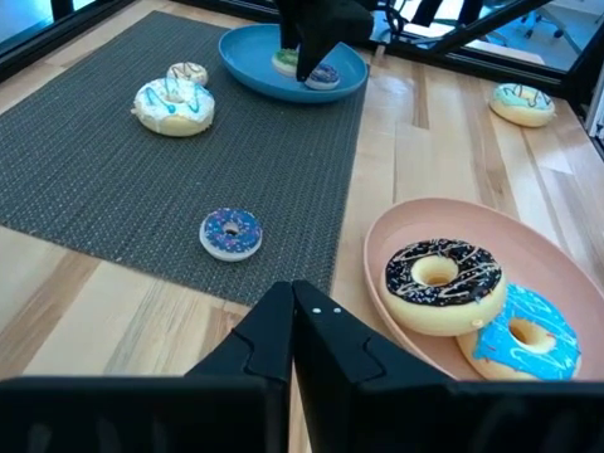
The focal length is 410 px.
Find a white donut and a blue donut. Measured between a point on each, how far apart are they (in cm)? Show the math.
White donut: pixel (174, 105), depth ≈ 41.3 cm
Blue donut: pixel (551, 365), depth ≈ 25.8 cm
Gap across the image ≈ 34.6 cm
Depth gap = 41.3 - 25.8 = 15.5 cm
Distance = sqrt(gap across the image^2 + depth gap^2) = sqrt(34.6^2 + 15.5^2) = 37.9 cm
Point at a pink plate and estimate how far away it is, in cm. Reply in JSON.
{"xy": [428, 218], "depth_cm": 37.3}
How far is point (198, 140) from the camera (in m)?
0.428
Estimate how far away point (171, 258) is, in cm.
31.5
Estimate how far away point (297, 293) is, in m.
0.097
